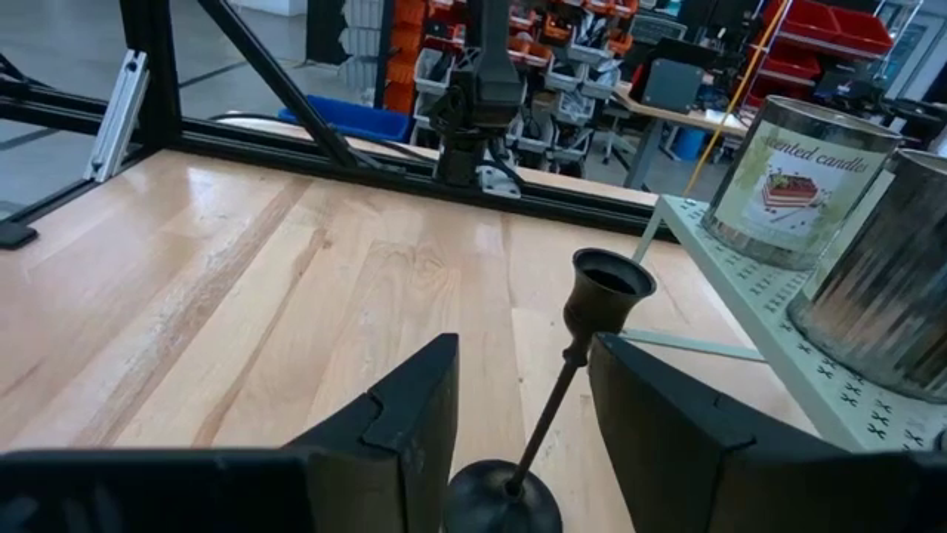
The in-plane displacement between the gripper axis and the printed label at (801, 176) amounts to 17 centimetres right and 1 centimetre up.
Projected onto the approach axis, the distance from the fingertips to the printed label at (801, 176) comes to 17 centimetres.
